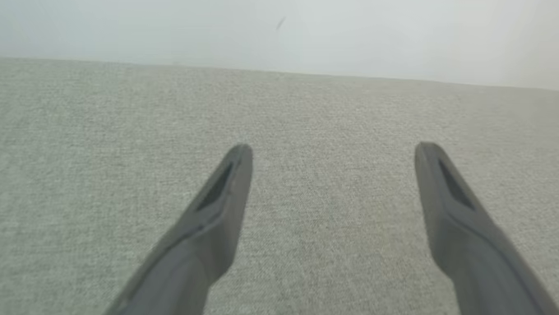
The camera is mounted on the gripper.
distance from camera to point (455,223) - 7.6 centimeters.
farther of point (522,132) and point (132,188) - Point (522,132).
range to point (168,88) - 28.5 centimeters.
point (367,127) camera distance - 28.4 centimeters.
camera distance point (205,2) minus point (541,298) - 41.2 centimeters.
estimated 3D distance, point (541,298) to point (455,223) - 2.0 centimeters.
